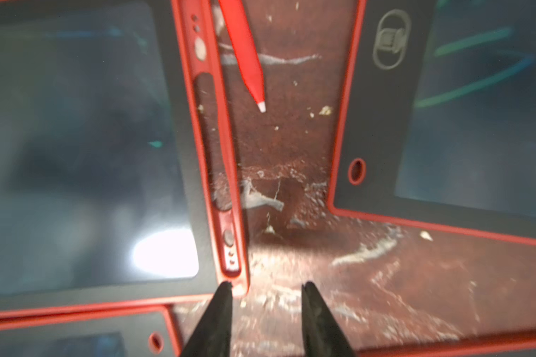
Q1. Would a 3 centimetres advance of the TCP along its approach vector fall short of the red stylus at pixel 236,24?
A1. yes

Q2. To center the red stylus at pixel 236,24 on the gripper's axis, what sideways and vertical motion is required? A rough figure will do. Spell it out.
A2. one centimetre left, nine centimetres up

